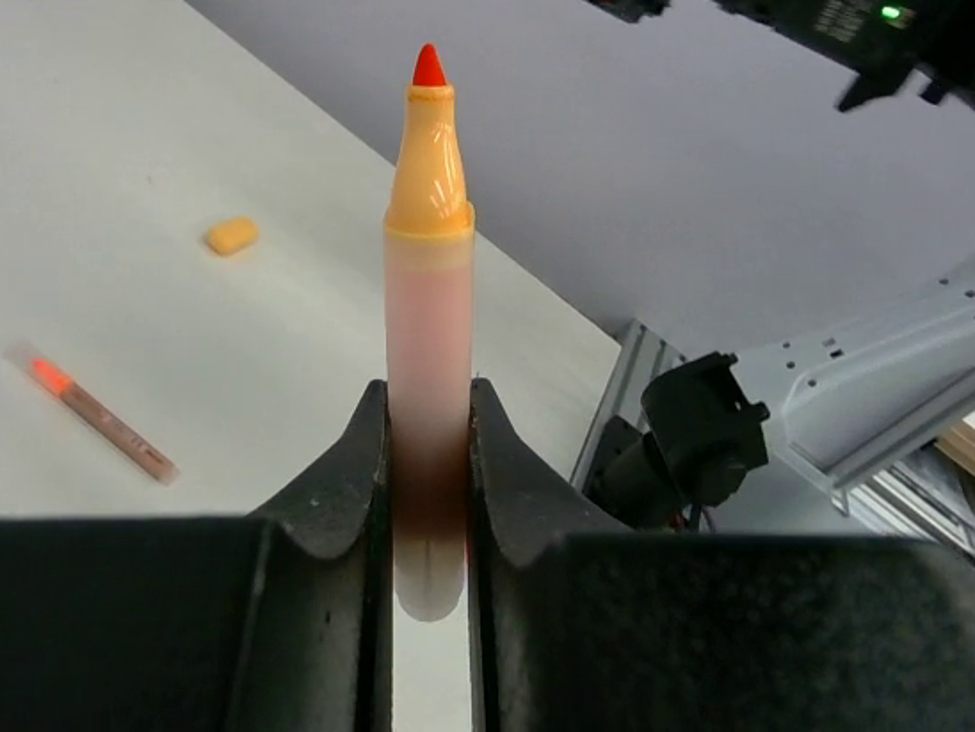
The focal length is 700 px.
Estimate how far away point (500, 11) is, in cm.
75.5
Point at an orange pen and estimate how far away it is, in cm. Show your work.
Pixel: (50, 376)
Edge pixels: (33, 362), (172, 478)
Apparent span = sqrt((172 - 33)^2 + (478 - 362)^2) = 181 px
Real span ≈ 10.5 cm
Distance = focal length * real span / apparent span = 700 * 10.5 / 181 = 40.6 cm
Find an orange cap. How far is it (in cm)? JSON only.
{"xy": [431, 207], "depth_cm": 10.5}
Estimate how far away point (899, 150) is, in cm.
66.6
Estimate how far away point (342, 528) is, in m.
0.075
